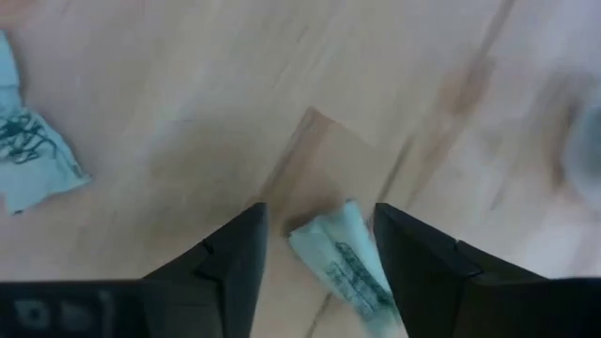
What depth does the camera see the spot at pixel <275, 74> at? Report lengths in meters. The camera is 0.111 meters from the spot at pixel <275, 74>.
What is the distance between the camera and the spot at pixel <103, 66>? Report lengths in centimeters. About 9.6 centimeters.
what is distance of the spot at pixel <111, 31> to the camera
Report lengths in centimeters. Roughly 9.6 centimeters.
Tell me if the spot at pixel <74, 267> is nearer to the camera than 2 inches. No
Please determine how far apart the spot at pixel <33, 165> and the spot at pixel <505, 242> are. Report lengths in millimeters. ~186 millimeters
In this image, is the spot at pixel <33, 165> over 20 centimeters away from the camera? No
